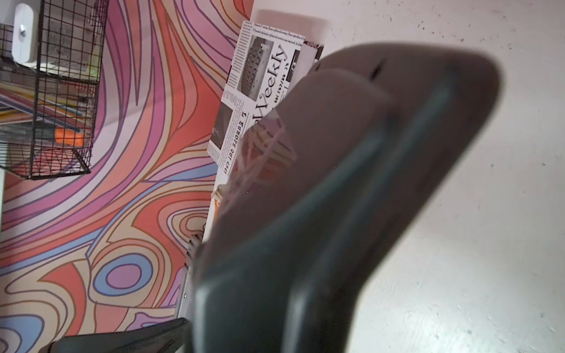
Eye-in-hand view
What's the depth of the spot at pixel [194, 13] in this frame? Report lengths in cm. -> 56.1 cm
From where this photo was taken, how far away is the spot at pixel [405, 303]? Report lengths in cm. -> 34.1 cm
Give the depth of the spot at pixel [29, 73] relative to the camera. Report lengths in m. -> 0.354 m
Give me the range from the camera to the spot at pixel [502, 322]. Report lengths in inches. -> 10.9 in
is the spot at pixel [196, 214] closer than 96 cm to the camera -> Yes
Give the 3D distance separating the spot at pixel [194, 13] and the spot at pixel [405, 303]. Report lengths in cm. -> 57.4 cm
